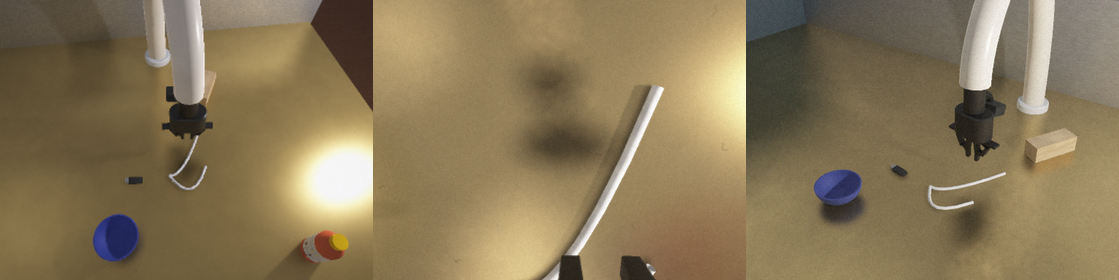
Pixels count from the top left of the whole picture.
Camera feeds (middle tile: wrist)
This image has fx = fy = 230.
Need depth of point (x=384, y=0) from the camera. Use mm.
Around 120 millimeters.

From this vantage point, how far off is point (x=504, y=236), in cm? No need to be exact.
Around 16 centimeters.

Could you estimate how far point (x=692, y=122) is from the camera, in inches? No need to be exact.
Around 6 inches.

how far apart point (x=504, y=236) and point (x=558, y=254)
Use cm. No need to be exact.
Around 4 centimeters.

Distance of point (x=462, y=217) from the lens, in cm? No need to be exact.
Around 15 centimeters.

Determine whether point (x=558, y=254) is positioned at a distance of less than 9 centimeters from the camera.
No.

